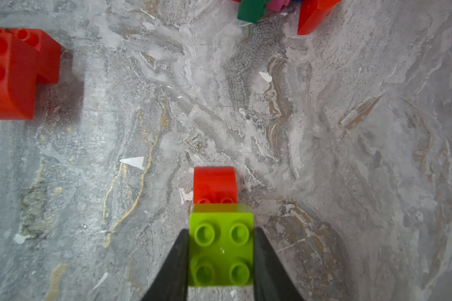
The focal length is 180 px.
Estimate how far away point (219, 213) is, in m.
0.089
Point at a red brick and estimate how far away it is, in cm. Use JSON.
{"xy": [214, 183], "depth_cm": 13.1}
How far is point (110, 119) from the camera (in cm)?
15.0
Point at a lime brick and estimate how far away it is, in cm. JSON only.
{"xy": [221, 245], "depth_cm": 8.7}
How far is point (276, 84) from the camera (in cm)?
16.7
